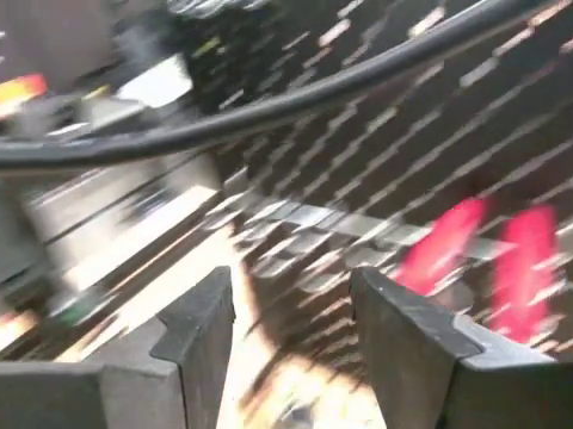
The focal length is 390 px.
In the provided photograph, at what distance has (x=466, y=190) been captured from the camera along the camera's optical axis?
229 millimetres

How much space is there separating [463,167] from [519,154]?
0.028 metres

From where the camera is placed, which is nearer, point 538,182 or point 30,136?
point 538,182

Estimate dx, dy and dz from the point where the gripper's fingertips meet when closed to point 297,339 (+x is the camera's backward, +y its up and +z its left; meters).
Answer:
(-0.307, -0.116, -0.008)

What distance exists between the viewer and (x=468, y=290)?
262 millimetres

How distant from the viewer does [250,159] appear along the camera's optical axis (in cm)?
31.1

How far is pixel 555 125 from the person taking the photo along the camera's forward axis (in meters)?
0.190

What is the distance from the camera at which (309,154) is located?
0.911 ft

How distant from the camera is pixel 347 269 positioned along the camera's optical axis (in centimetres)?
31.5

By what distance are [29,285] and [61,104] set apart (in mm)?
312

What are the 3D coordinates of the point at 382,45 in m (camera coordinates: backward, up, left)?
(-0.213, 0.092, -0.052)

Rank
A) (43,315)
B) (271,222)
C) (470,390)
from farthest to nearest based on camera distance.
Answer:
(43,315)
(271,222)
(470,390)

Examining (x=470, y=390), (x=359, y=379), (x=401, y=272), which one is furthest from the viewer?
(x=359, y=379)

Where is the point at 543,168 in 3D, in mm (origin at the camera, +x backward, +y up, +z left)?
(-202, 23, -129)

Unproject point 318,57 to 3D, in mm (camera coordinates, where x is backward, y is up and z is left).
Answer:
(-235, 95, -19)

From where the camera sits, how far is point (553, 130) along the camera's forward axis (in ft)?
0.628

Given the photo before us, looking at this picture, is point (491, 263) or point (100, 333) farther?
point (100, 333)

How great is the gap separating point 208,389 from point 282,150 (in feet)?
0.758

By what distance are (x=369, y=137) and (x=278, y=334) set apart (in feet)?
0.880

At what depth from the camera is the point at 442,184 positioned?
23.5 centimetres

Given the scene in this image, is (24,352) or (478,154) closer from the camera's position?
(478,154)

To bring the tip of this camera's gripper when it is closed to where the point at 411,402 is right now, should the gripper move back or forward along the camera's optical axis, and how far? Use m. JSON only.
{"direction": "back", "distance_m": 0.035}

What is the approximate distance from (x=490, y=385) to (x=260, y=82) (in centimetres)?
24.6

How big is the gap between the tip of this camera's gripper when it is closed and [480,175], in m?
0.157

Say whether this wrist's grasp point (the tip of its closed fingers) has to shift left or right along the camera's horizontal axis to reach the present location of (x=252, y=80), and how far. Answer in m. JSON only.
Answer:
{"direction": "left", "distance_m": 0.027}

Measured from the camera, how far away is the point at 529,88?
0.188m

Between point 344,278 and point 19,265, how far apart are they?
0.428m
